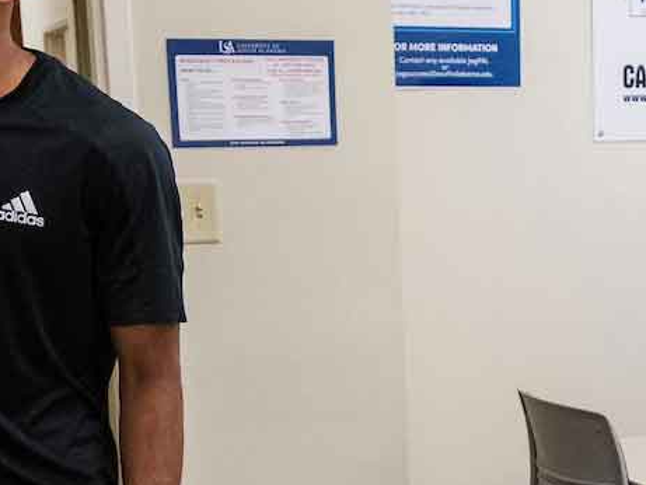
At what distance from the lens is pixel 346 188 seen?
119 inches

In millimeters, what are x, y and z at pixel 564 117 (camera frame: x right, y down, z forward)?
(635, -323, 3855)

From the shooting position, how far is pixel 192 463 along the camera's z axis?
3019 millimetres

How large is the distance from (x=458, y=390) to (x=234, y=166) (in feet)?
3.88

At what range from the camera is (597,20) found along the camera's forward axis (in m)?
3.82

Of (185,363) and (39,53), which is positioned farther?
(185,363)

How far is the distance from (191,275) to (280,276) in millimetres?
173

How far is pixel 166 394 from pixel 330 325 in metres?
1.34

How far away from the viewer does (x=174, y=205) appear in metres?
1.73

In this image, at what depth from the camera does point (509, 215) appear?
386 centimetres

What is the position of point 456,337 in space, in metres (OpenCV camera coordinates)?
(0.36, 0.25, 3.87)

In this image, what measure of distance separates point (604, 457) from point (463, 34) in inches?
50.2

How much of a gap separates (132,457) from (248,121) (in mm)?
1289

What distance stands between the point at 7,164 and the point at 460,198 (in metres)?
2.27

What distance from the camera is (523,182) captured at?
386cm

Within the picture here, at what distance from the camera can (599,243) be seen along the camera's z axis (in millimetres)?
3942

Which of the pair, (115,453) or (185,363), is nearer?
(115,453)

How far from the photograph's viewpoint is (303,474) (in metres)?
3.10

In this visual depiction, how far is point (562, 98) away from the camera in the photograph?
3.85 metres

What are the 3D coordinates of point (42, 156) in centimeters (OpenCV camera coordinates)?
(-28, -9, 166)
